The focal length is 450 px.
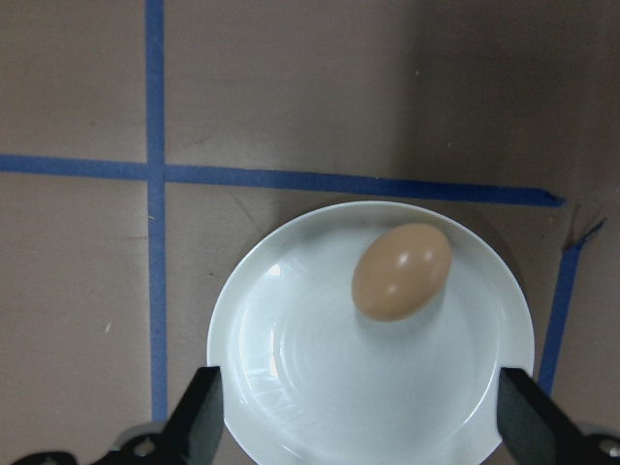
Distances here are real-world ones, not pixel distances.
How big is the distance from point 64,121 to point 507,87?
0.784 ft

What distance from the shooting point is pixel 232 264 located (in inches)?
10.25

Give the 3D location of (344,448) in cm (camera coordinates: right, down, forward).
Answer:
(1.9, 13.3, 27.7)

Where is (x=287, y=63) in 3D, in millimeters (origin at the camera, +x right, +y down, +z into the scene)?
(-14, -89, 236)

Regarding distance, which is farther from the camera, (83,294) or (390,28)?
(83,294)

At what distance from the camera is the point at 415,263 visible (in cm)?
22.9

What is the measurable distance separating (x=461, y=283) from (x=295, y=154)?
116 millimetres

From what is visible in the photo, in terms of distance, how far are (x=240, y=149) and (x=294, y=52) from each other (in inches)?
2.29

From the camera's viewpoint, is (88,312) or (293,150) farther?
(88,312)

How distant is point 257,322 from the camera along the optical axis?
0.259 metres

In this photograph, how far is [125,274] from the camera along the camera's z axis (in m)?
0.263

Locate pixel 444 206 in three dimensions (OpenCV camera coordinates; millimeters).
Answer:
(72, -15, 250)

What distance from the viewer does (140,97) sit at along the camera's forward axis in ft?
0.792

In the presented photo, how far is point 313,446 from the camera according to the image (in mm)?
277

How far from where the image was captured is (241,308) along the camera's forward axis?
25.5 cm

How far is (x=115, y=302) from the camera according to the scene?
267mm

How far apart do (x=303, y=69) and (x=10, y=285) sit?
0.702 feet

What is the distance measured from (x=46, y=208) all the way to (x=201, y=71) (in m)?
0.119

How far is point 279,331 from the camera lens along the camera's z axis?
261 millimetres

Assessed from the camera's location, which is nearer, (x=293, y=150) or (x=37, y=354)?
(x=293, y=150)

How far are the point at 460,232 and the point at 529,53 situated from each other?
0.325 feet
